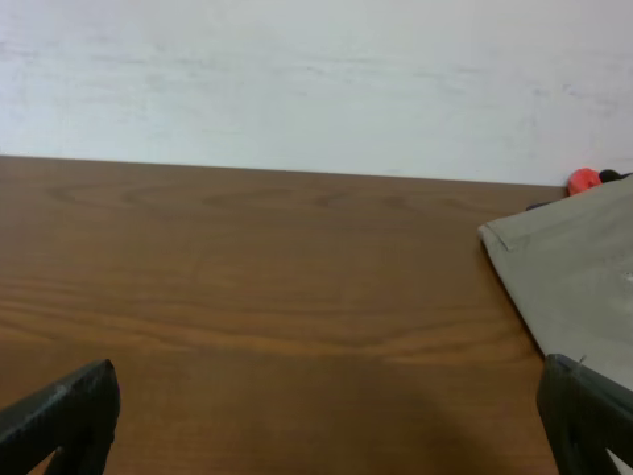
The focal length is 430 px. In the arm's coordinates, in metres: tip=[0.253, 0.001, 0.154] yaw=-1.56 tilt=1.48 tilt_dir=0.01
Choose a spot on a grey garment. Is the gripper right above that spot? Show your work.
Grey garment: at (623, 259)
Where the gripper would land: below the image
Offset right in the image ≈ 0.276 m
Offset up in the image ≈ 0.266 m
Image right, in the arm's axes = (cos(yaw), sin(yaw)) = (cos(-1.56), sin(-1.56)) = (0.011, -1.000)
Image up, in the arm's axes = (-sin(yaw), cos(yaw)) = (1.000, 0.011)
Move = offset right × image right + offset up × image up = 0.276 × (0.011, -1.000) + 0.266 × (1.000, 0.011) = (0.269, -0.273) m
Target = tip + move = (0.253, 0.001) + (0.269, -0.273) = (0.522, -0.272) m
Length of the move = √(0.269² + (-0.273)²) = 0.383 m
Lined up (within 0.02 m)? 0.383 ≥ 0.02, so no
